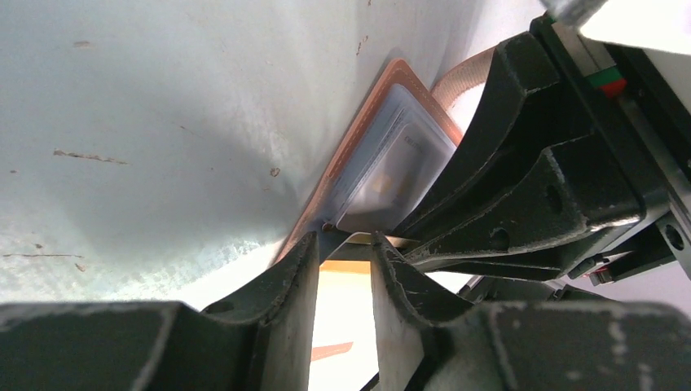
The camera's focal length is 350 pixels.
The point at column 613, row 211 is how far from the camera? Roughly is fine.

Roughly 3 inches.

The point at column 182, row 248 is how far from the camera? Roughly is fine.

Roughly 5 inches.

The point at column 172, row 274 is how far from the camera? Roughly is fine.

Roughly 5 inches.

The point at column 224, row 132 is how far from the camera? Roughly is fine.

Roughly 4 inches.

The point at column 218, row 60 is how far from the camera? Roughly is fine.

Roughly 4 inches.

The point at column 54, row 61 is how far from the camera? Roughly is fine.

Roughly 3 inches.

